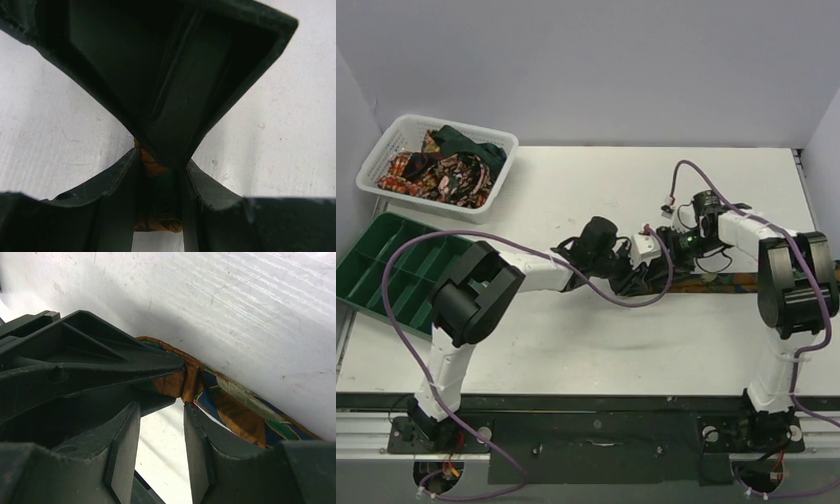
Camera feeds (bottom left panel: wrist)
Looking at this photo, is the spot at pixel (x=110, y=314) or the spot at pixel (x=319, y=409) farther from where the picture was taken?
the spot at pixel (x=110, y=314)

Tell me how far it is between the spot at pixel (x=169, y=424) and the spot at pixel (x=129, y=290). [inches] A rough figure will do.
5 inches

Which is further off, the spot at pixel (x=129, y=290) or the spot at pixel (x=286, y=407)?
the spot at pixel (x=129, y=290)

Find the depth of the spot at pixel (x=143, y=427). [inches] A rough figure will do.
11 inches

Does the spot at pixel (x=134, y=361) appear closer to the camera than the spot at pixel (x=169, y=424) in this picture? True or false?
true

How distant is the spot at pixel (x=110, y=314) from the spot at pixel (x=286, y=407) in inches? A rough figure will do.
6 inches

